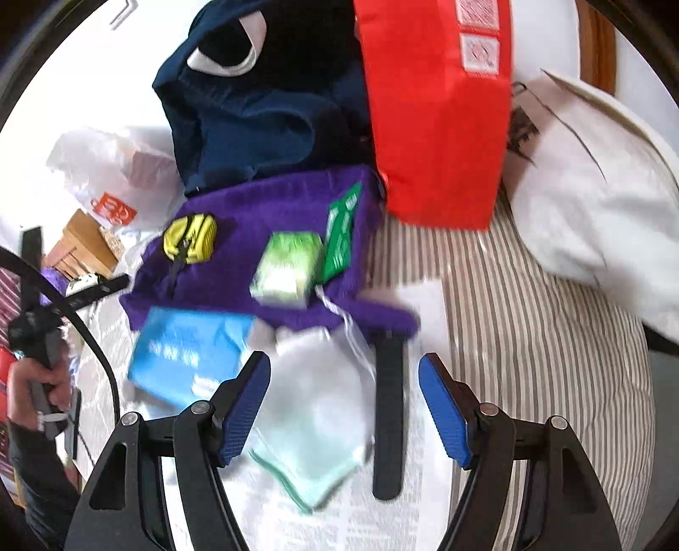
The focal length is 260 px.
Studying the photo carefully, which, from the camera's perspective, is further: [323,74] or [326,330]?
[323,74]

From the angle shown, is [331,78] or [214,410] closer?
[214,410]

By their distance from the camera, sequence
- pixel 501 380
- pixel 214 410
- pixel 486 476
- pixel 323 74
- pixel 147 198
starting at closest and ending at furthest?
pixel 486 476 < pixel 214 410 < pixel 501 380 < pixel 323 74 < pixel 147 198

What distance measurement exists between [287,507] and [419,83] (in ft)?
1.10

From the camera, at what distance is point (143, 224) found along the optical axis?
0.41 metres

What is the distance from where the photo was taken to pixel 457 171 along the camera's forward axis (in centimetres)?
19.4

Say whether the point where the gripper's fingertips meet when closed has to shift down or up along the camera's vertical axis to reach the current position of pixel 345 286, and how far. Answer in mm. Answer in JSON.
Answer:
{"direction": "up", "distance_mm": 38}

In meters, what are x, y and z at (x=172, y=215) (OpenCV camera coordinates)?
(-0.354, -0.149, 0.437)

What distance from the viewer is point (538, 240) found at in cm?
19.5

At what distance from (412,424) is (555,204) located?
0.716ft

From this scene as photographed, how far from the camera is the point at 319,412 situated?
0.18 metres

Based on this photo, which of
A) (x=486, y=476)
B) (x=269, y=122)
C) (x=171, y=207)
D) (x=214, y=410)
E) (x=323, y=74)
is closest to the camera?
(x=486, y=476)

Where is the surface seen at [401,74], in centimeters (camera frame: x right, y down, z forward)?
(4.0, -15.2, 13.7)

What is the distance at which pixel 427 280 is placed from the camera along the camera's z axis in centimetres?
22.3

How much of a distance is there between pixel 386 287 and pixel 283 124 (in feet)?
0.97

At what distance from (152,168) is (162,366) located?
1.336 ft

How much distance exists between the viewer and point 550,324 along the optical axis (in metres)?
0.18

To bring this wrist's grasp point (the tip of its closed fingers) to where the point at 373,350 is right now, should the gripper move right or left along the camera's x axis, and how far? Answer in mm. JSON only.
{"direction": "right", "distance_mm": 22}

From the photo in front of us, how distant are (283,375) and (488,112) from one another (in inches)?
9.43

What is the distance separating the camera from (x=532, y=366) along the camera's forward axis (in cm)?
16.5

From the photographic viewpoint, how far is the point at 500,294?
0.677ft

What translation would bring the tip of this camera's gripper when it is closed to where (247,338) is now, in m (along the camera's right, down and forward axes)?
(-0.072, 0.000, 0.050)

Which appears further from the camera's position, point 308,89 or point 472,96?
point 308,89

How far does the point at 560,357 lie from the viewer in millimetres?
160

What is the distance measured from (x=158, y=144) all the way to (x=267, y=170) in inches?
14.70

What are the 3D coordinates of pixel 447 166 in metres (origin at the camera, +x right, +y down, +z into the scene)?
(0.087, -0.103, 0.193)

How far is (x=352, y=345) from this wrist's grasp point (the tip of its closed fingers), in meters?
0.07
